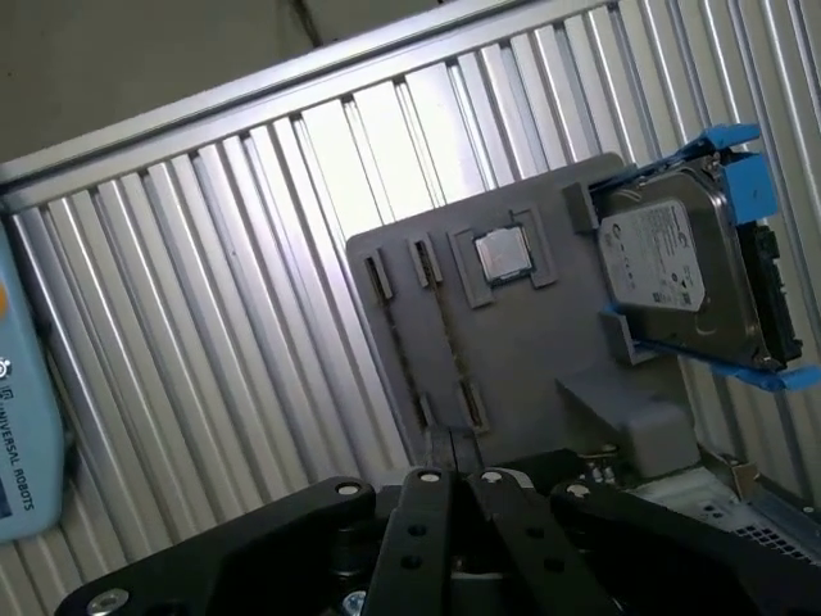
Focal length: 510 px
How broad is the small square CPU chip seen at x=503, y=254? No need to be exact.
3cm

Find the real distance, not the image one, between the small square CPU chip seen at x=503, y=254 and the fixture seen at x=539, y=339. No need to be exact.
7cm

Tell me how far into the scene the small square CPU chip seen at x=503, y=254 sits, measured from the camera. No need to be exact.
35cm

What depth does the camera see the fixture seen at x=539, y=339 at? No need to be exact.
37cm

